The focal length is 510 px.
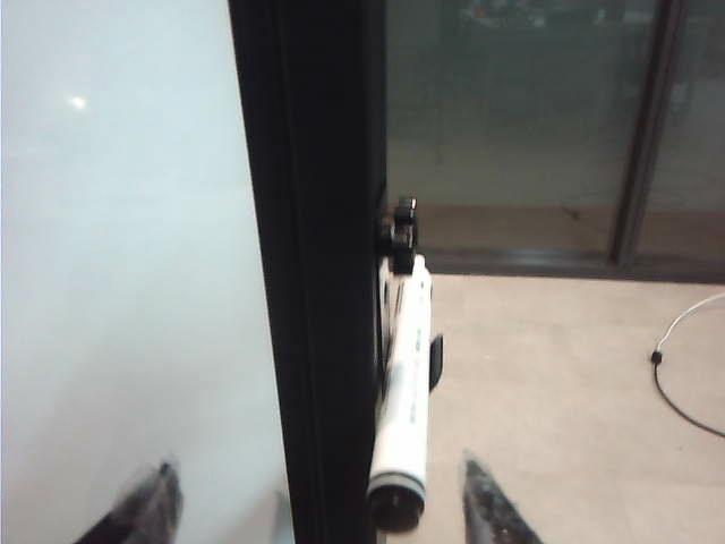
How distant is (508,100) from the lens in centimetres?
175.1

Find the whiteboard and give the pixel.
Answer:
(125, 261)

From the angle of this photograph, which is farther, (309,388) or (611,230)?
(611,230)

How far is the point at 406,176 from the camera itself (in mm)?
1925

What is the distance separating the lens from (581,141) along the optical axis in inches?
70.35

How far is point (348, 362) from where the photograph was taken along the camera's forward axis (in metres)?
0.155

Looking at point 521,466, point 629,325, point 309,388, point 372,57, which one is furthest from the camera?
point 629,325

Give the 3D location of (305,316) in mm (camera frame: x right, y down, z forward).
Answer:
(-19, 14, 154)

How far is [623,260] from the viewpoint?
1.947m

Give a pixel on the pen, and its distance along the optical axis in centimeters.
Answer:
[403, 397], 15.5 centimeters

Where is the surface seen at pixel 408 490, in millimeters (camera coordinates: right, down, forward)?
(10, 56, 131)

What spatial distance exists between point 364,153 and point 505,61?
1.760 m

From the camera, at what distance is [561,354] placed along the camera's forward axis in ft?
5.235

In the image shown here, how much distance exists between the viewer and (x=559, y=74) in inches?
66.71

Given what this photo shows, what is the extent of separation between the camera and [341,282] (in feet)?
0.468

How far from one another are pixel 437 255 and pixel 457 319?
357 mm

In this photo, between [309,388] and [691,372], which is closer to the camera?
[309,388]

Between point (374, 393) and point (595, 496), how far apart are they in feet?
3.880

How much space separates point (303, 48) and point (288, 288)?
6.6 centimetres
